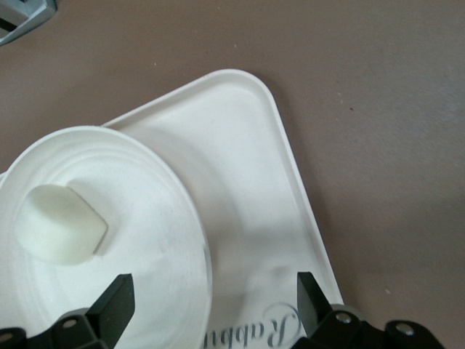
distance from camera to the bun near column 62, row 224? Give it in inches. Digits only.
7.6
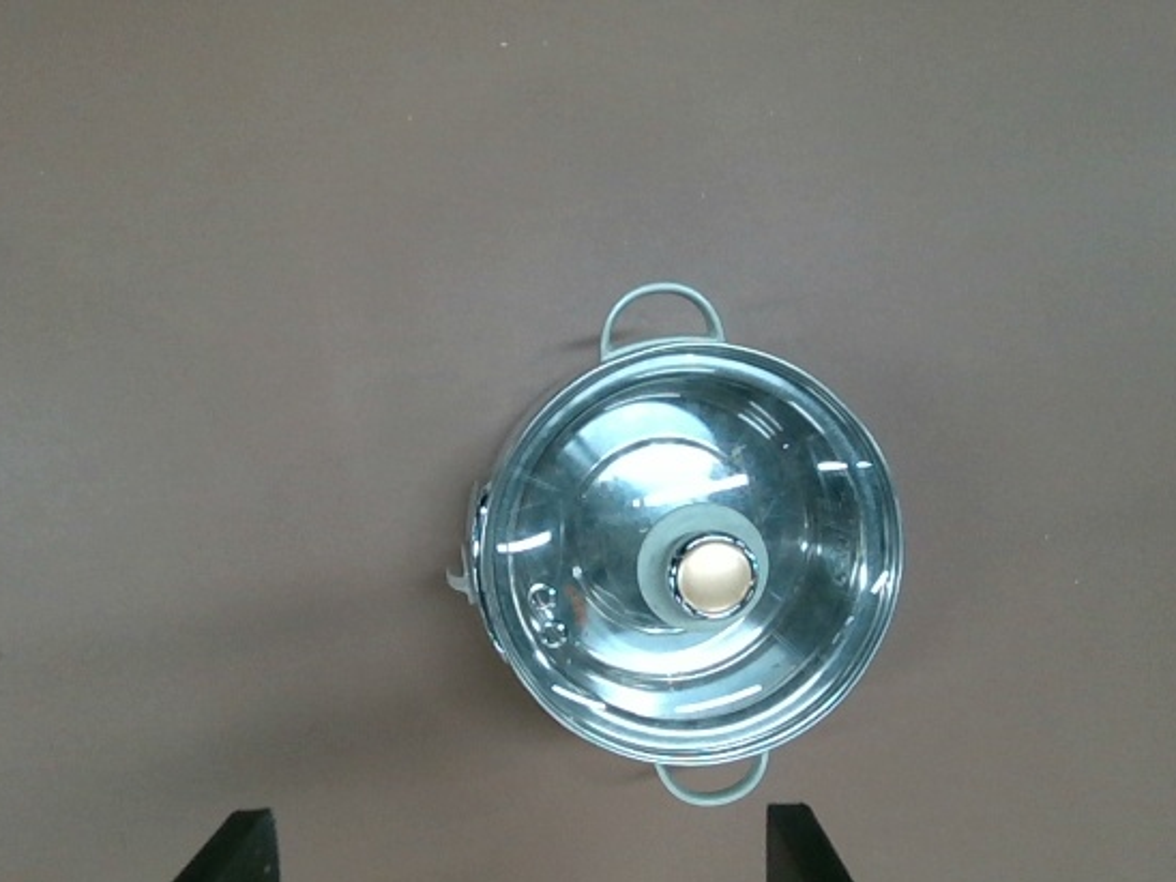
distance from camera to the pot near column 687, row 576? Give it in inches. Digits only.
16.4
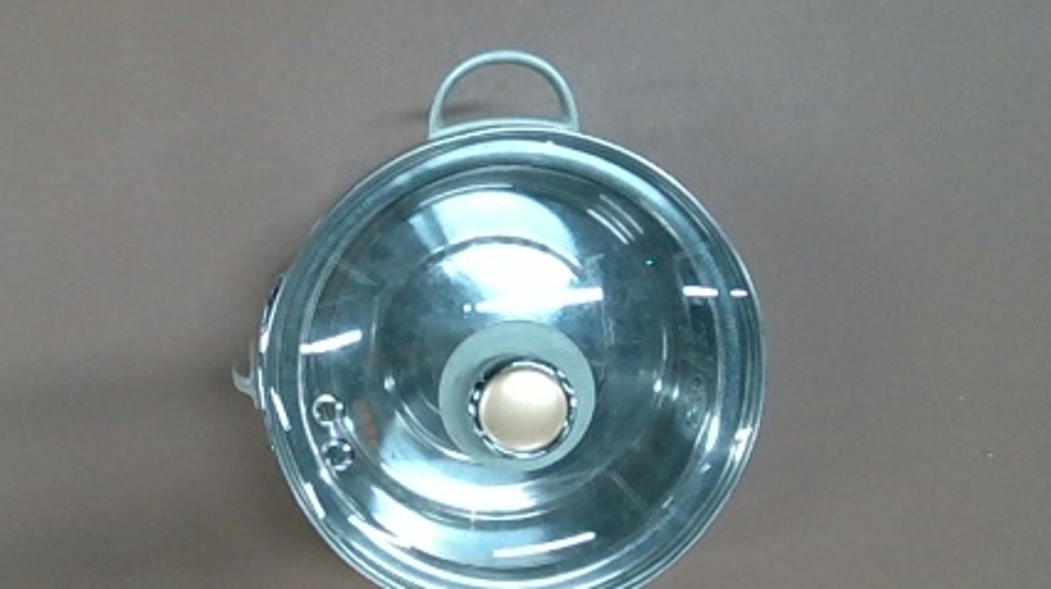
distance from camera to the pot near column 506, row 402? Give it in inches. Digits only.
16.0
